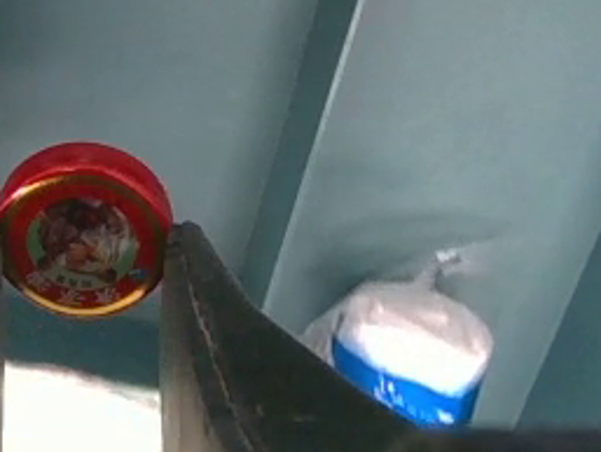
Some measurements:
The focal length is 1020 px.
What distance separates the blue-and-white bottle at [410, 347] from the camera?
=> 0.211 m
i need the depth for the small red round tin at [83, 226]
=> 0.140 m
what depth is the point at [447, 122] at
=> 0.219 m
distance camera the tray at [508, 43]
=> 0.213 m
